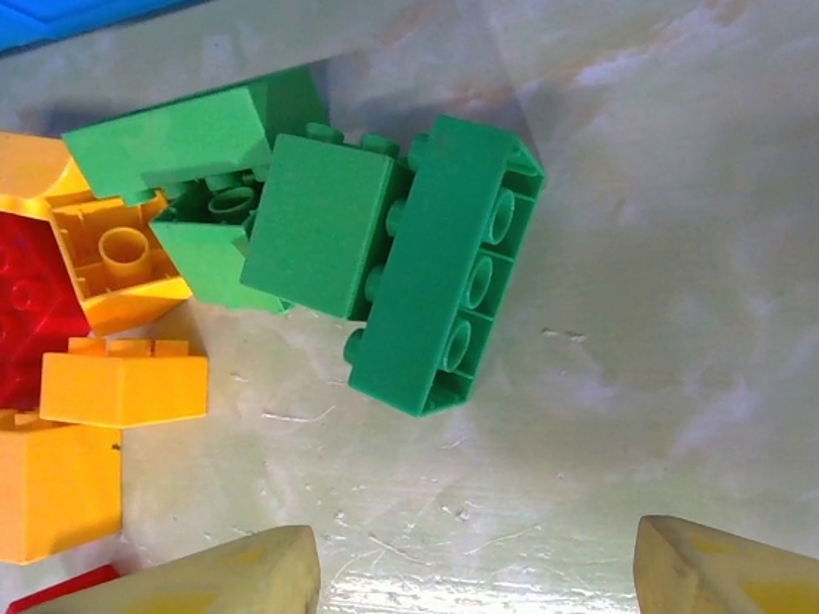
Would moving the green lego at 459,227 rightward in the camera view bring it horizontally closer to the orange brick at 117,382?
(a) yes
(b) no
(b) no
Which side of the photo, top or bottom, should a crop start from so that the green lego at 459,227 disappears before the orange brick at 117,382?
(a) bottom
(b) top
(b) top
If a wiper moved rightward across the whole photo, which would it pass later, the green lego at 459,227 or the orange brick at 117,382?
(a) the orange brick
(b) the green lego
(b) the green lego
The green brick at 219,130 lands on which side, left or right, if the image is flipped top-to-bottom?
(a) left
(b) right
(a) left
